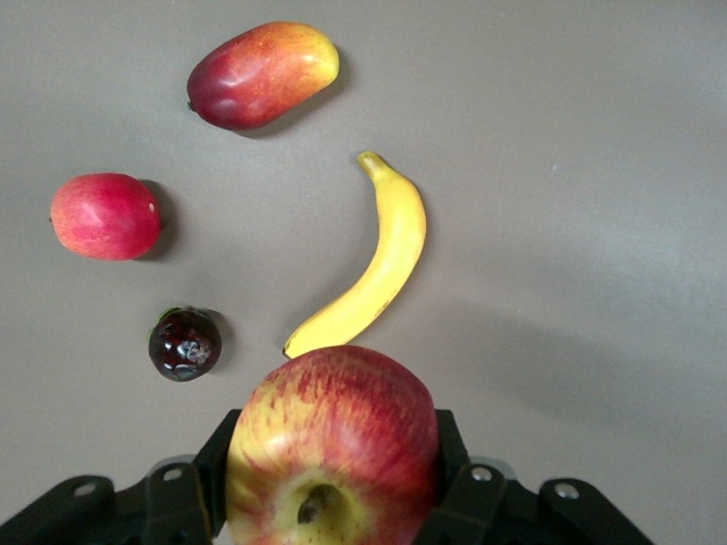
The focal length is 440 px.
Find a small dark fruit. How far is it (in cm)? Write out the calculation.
Position in the image: (184, 344)
Opposite edges: (158, 370), (210, 318)
Span in the image = √((210 - 158)² + (370 - 318)²) = 74 px
Physical span ≈ 6.1 cm
Distance from the camera = focal length · physical span / span in the image = 440 · 6.1 / 74 = 36.3 cm
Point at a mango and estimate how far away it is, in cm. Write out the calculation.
Position in the image: (262, 74)
Opposite edges: (198, 114), (324, 34)
Span in the image = √((324 - 198)² + (114 - 34)²) = 149 px
Physical span ≈ 11.5 cm
Distance from the camera = focal length · physical span / span in the image = 440 · 11.5 / 149 = 34.0 cm
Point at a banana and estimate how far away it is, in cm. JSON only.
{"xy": [378, 257], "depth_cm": 35.7}
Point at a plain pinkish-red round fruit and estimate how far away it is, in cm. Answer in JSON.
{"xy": [106, 217], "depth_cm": 34.3}
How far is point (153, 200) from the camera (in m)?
0.379
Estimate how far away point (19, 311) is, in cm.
43.6
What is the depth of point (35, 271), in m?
0.427
